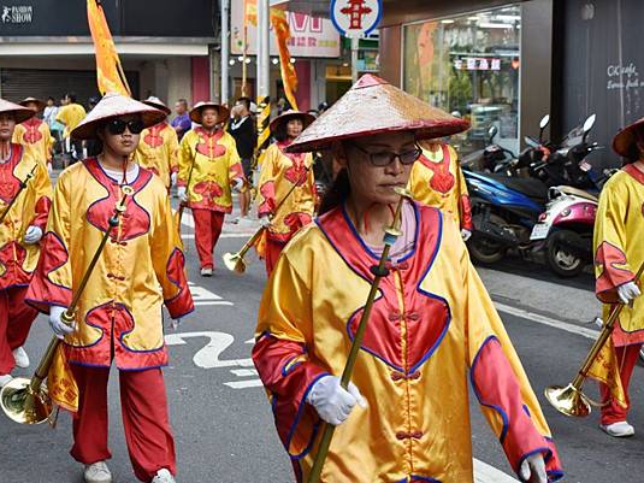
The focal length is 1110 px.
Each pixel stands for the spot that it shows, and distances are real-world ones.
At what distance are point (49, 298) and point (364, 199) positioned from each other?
7.52ft

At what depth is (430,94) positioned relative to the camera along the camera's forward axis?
53.0 feet

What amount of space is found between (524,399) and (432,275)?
421 millimetres

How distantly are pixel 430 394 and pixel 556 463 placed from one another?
1.27ft

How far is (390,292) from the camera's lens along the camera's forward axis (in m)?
3.08

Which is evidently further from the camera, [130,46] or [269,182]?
[130,46]

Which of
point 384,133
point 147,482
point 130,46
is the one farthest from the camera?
point 130,46

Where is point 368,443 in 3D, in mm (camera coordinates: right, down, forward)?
(129, 556, 3056)

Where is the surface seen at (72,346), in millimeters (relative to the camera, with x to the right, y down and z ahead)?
(-1147, 482, 5100)

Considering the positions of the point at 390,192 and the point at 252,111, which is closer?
the point at 390,192

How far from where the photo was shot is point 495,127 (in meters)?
14.2

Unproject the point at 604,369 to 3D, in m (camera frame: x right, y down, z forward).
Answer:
(1.56, 0.70, 6.12)

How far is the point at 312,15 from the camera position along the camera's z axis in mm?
18843

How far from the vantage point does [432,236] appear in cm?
316

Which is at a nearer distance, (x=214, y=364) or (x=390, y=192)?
(x=390, y=192)

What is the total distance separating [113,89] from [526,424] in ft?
17.7

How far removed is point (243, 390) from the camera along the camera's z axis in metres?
7.04

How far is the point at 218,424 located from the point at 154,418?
1277 millimetres

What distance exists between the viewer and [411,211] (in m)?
3.22

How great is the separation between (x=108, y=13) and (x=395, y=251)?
86.4 feet

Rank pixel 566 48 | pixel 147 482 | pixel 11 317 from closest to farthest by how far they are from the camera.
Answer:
pixel 147 482, pixel 11 317, pixel 566 48

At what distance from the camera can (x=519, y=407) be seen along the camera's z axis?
117 inches

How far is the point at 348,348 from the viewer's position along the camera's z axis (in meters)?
3.08
